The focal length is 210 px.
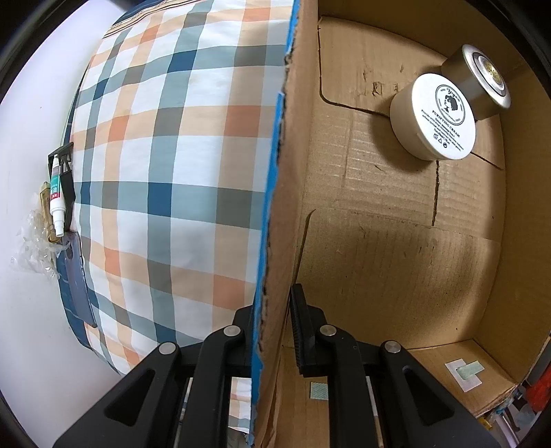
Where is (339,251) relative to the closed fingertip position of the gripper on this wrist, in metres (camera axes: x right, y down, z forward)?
(0.047, -0.022, 0.023)

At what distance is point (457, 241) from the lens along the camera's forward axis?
0.464ft

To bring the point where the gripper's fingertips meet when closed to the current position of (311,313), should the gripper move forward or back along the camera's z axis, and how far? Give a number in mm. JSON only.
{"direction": "back", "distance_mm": 37}

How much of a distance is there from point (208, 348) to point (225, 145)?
0.480 feet

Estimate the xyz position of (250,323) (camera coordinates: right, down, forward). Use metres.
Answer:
(-0.011, 0.038, 0.083)

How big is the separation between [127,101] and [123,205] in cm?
12.2

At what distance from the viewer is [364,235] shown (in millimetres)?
150

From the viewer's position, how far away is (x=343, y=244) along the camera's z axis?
15.2cm

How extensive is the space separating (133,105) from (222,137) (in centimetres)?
12.7

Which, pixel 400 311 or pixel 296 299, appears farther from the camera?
pixel 400 311

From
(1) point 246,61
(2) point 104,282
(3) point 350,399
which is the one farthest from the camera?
(2) point 104,282

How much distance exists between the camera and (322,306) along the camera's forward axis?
0.525 ft

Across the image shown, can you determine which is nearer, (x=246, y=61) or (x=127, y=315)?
(x=246, y=61)

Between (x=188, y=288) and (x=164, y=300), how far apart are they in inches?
1.47

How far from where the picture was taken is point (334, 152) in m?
0.146

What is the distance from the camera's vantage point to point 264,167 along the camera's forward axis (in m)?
0.157

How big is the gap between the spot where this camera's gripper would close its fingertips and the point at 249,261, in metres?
0.047

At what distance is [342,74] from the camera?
0.133 meters

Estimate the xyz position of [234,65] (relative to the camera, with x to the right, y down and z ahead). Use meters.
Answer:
(-0.039, -0.152, 0.145)

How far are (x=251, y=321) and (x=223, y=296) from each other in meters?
0.101

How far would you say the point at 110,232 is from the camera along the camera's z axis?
0.181 metres

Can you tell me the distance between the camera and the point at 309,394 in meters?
0.113

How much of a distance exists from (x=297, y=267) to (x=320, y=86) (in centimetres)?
14.6

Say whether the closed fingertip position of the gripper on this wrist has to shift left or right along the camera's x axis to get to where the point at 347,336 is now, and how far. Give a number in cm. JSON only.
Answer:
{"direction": "right", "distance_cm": 2.8}

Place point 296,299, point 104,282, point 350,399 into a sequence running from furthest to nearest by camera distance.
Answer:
point 104,282 > point 296,299 > point 350,399

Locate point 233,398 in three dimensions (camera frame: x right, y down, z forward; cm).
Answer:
(-5.2, 19.5, 19.0)
